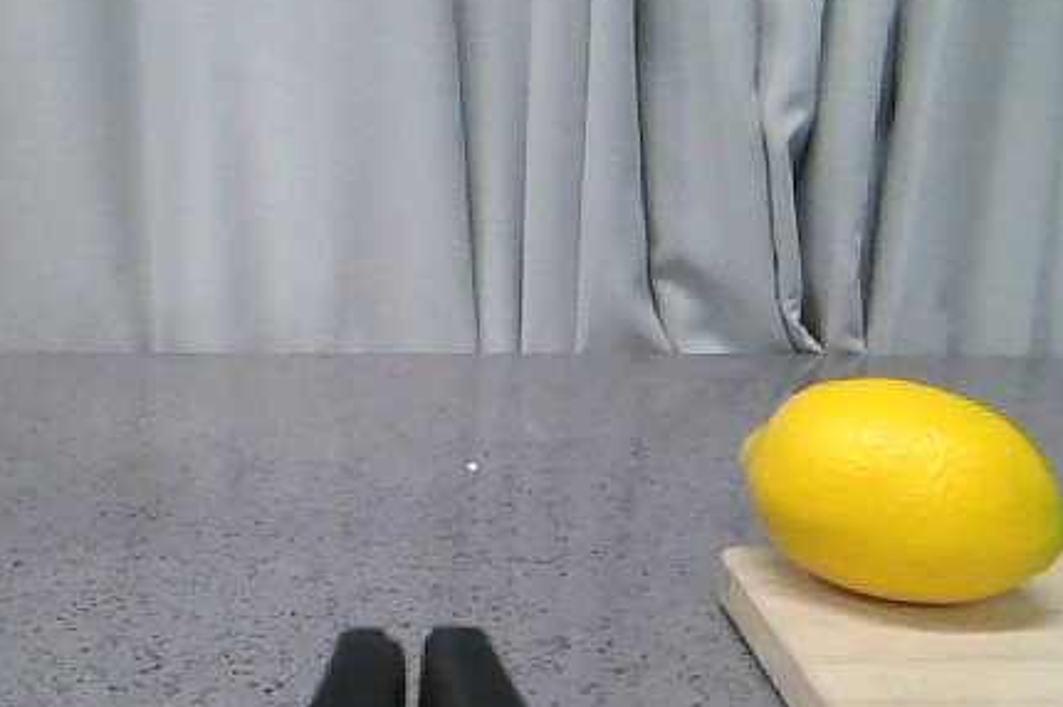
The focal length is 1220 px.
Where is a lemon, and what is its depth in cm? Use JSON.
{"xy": [898, 490], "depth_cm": 33.8}
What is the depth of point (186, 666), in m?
0.362
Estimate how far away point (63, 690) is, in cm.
34.9
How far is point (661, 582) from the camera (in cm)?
42.1
